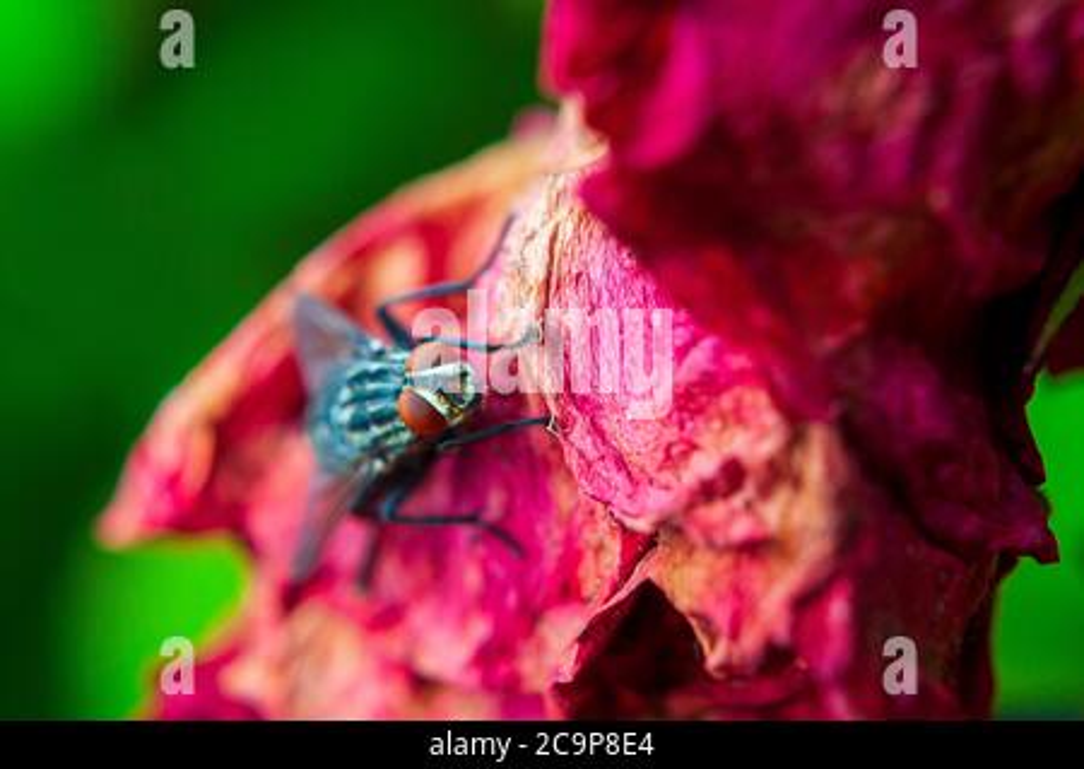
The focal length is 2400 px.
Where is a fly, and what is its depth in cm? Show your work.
Position in the image: (384, 415)
Edge pixels: (302, 582), (507, 225)
Apparent size = sqrt((507 - 302)^2 + (582 - 225)^2) = 412 px
Physical size ≈ 1.2 cm
Distance from the camera = focal length * physical size / apparent size = 2400 * 1.2 / 412 = 7.0 cm
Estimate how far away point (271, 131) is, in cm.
9.2
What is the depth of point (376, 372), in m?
0.073
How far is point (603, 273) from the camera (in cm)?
5.6
